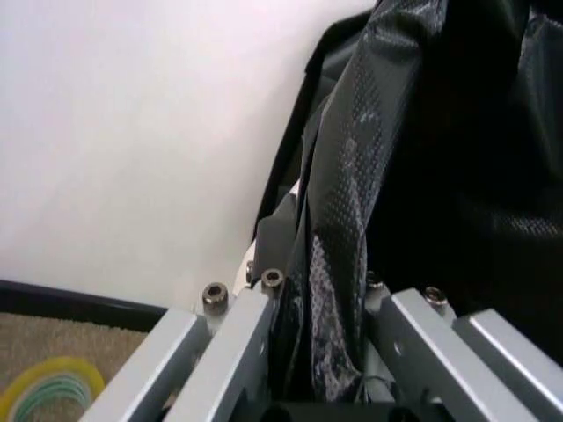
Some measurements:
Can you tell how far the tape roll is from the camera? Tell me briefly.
0.387 m or so.
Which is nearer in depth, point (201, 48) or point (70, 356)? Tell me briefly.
Point (201, 48) is closest.
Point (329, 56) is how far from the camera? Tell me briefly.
I'd estimate 0.327 m.
